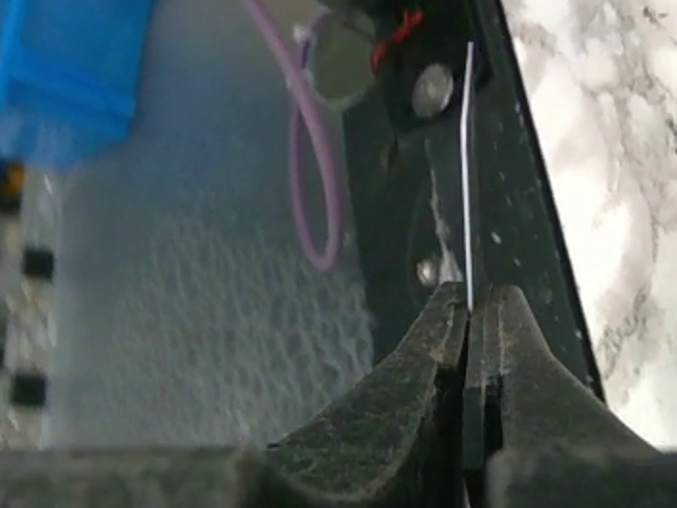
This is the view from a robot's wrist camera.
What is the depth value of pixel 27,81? ~0.701 m
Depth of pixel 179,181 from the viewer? ~0.670 m
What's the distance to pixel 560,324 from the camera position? ~0.358 m
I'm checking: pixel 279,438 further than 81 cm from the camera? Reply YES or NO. NO
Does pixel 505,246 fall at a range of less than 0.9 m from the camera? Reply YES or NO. YES
